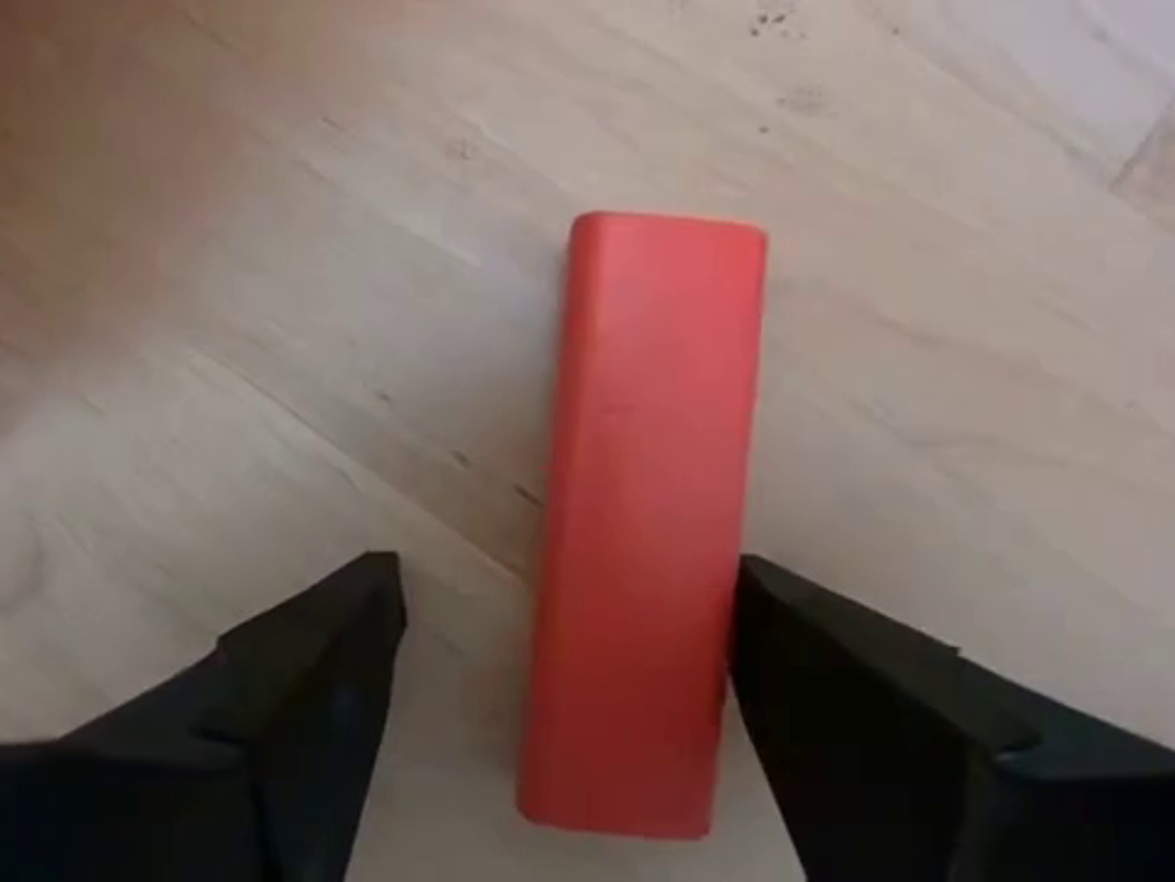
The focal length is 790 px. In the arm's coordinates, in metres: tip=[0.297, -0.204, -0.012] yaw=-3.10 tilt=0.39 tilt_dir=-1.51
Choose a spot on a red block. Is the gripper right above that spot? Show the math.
Red block: at (647, 515)
Going straight down, the gripper lands at: (566, 578)
Error right in the picture ≈ 0.008 m
Error up in the picture ≈ 0.010 m
Picture right, in the arm's axes = (cos(yaw), sin(yaw)) = (cos(-3.10), sin(-3.10)) = (-0.999, -0.042)
Picture up, in the arm's axes = (-sin(yaw), cos(yaw)) = (0.042, -0.999)
Move = error right · picture right + error up · picture up = 0.008 · (-0.999, -0.042) + 0.010 · (0.042, -0.999) = (-0.008, -0.010) m
Goal = tip + move = (0.297, -0.204) + (-0.008, -0.010) = (0.289, -0.214) m
Distance to move = √((-0.008)² + (-0.010)²) = 0.013 m
Lined up (within 0.02 m)? 0.013 < 0.02, so yes
